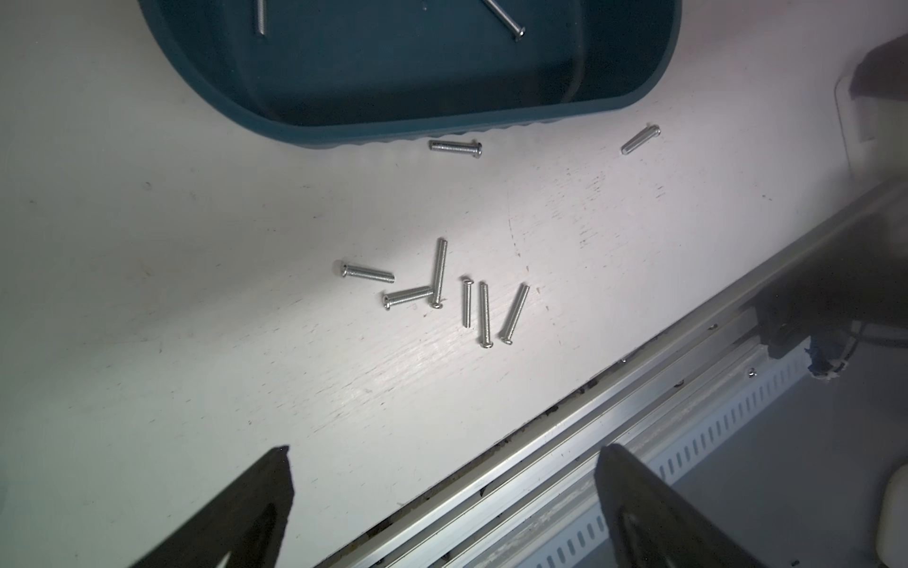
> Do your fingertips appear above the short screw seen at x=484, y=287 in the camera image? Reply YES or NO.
NO
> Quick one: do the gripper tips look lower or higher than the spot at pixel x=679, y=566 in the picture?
higher
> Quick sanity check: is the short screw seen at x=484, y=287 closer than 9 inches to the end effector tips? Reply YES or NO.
YES
